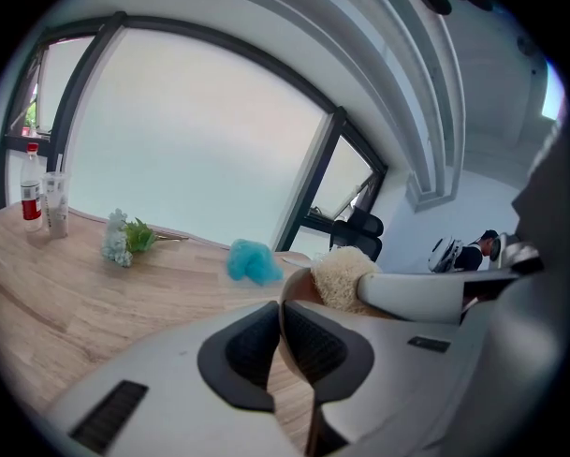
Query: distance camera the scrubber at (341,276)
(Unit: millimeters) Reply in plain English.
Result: 118 mm from the camera.
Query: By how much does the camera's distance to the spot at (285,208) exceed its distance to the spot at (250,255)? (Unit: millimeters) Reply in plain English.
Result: Looks like 614 mm.
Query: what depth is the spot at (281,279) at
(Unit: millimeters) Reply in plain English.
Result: Around 460 mm.
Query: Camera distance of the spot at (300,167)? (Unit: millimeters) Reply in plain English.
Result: 939 mm, roughly.
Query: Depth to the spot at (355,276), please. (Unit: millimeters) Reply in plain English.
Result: Its depth is about 116 mm.
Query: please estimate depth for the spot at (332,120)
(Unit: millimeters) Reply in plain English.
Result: The camera is 822 mm from the spot at (332,120).
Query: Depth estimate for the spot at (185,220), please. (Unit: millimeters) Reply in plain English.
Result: Depth: 714 mm.
